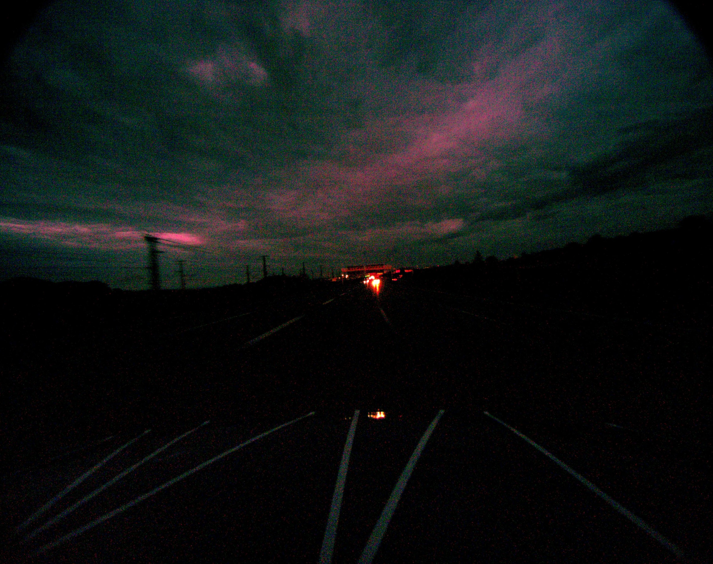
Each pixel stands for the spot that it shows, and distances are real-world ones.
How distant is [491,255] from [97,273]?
85.9 metres

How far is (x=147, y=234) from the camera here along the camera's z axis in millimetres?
39812

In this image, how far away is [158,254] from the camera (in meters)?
40.6

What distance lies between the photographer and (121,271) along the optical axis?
40.3 metres

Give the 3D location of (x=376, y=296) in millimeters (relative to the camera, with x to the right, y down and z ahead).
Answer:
(1898, 1221, 25411)

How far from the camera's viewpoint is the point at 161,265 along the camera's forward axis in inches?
1623

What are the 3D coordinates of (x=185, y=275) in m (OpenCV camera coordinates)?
(-53.48, -2.89, 77.56)

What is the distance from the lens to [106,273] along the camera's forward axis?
3810 centimetres

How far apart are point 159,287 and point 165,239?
310 inches

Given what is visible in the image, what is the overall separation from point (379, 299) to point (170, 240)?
39.9 metres

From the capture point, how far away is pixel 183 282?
77.1 meters

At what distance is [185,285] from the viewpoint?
7776cm

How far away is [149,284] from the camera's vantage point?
39656 mm

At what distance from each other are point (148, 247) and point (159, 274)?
4.47 m

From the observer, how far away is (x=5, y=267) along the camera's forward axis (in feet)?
90.2

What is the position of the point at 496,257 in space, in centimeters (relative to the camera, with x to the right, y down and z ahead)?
(4015, -790, 7237)
